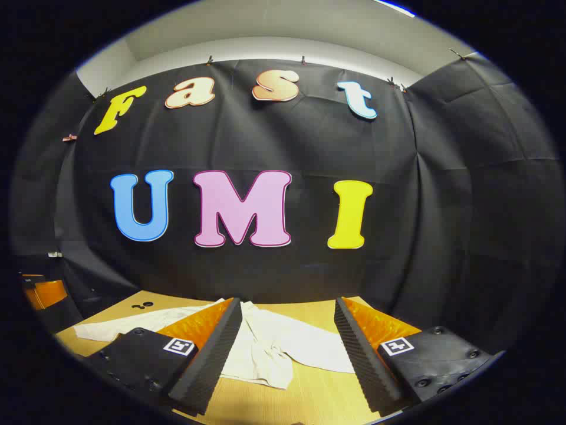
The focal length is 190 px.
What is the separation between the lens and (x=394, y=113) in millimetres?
840

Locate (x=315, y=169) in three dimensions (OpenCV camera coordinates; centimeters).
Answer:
(13.0, -19.7, 74.1)

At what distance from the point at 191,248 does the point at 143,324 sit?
0.437 meters

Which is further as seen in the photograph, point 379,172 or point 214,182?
point 379,172

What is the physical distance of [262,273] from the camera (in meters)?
0.749

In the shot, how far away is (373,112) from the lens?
83.1 centimetres

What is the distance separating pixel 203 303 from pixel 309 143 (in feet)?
3.072

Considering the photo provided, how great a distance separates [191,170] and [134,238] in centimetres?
44.4

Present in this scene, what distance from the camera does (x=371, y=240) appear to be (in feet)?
2.542

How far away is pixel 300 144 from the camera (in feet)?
2.405

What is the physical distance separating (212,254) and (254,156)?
1.566 feet

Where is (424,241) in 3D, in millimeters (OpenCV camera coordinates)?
(652, 147, 686)

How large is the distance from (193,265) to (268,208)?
0.428m

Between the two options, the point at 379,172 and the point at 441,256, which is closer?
the point at 441,256

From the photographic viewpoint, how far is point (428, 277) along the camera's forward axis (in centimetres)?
60.4

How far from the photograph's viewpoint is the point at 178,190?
2.198 feet

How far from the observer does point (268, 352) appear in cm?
39.2

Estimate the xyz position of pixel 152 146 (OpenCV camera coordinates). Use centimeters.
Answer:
(-57.5, -33.7, 64.1)

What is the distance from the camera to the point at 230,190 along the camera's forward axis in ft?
2.253

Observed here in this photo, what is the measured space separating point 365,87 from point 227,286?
4.752 feet
